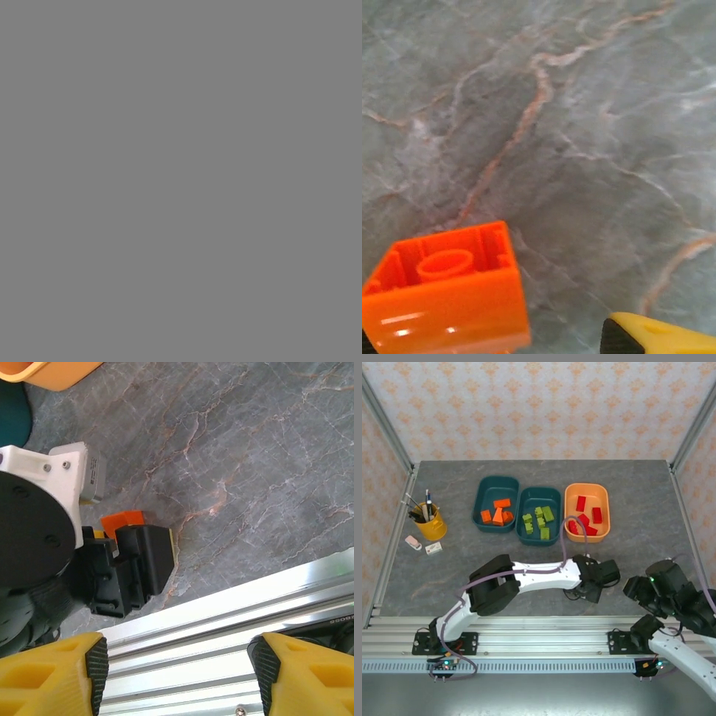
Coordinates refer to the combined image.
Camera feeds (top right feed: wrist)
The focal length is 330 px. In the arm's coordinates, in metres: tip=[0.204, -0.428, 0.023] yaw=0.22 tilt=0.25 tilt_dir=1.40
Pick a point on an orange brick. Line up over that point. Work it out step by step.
Orange brick: pixel (445, 295)
Where the gripper would land: (493, 318)
Error right in the image ~ -0.011 m
Error up in the image ~ 0.024 m
Image right, in the arm's axes = (cos(yaw), sin(yaw)) = (cos(0.22), sin(0.22)) = (0.976, 0.218)
Image up, in the arm's axes = (-sin(yaw), cos(yaw)) = (-0.218, 0.976)
Move = error right * image right + error up * image up = -0.011 * (0.976, 0.218) + 0.024 * (-0.218, 0.976) = (-0.016, 0.021) m
Goal = tip + move = (0.204, -0.428) + (-0.016, 0.021) = (0.188, -0.407) m
Distance to move = sqrt((-0.016)**2 + 0.021**2) = 0.026 m
Already lined up (within 0.02 m)? 0.026 >= 0.02, so no
